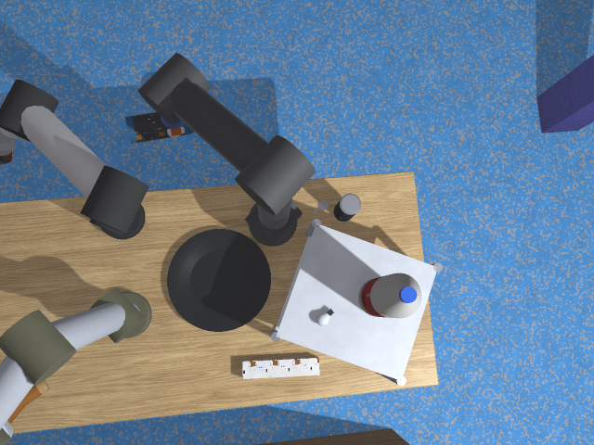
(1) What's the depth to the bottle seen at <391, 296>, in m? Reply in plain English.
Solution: Measured from the camera, the bottle seen at <391, 296> is 1.21 meters away.
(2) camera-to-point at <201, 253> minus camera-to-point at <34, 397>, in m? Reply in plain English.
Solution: The offset in depth of the point at <201, 253> relative to the point at <34, 397> is 0.30 meters.
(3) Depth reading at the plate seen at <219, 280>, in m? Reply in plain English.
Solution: The distance between the lens and the plate seen at <219, 280> is 1.64 meters.
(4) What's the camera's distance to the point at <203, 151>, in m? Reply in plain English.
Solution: The camera sees the point at <203, 151> at a depth of 2.48 meters.
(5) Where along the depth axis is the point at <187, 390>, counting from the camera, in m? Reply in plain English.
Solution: Along the camera's viewing axis, the point at <187, 390> is 1.61 meters out.
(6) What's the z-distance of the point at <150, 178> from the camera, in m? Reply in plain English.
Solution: The depth of the point at <150, 178> is 2.45 meters.
